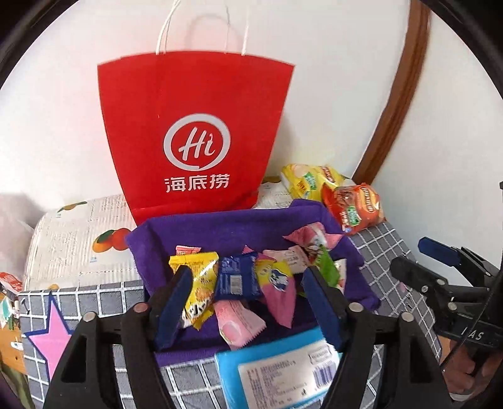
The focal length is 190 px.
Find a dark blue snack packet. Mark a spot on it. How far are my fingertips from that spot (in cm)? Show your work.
Where the fingertips would meet: pixel (247, 268), depth ≈ 13.1 cm
Dark blue snack packet: pixel (236, 278), depth ≈ 20.6 cm
Forward = object depth − fingertip depth = 20.6 − 13.1 = 7.5 cm
Right of the fingertips ≈ -1.2 cm
Down from the fingertips ≈ 3.2 cm
Total distance = √(forward² + right² + down²) = √(7.5² + (-1.2)² + 3.2²) = 8.2 cm
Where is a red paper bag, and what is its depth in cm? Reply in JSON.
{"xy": [192, 121], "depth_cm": 19.5}
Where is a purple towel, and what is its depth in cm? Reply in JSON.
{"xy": [224, 233], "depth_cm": 31.4}
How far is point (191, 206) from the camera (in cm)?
30.2
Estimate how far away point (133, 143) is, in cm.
18.7
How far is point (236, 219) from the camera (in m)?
0.320
